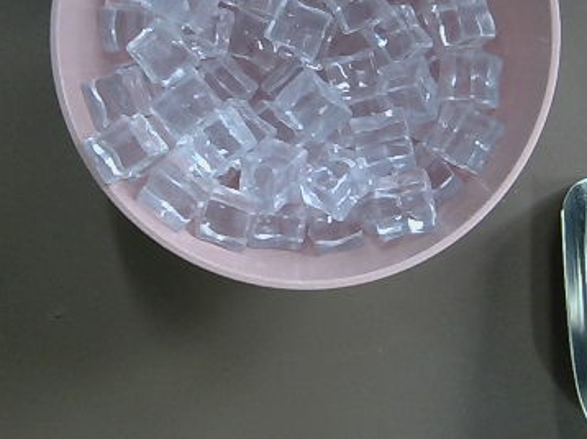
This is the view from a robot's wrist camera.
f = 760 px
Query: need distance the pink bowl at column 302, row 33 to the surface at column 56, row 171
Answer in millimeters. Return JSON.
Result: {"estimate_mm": 150}
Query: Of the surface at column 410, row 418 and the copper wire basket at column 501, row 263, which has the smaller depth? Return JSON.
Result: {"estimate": null}
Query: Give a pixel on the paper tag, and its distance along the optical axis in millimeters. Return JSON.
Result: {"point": null, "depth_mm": null}
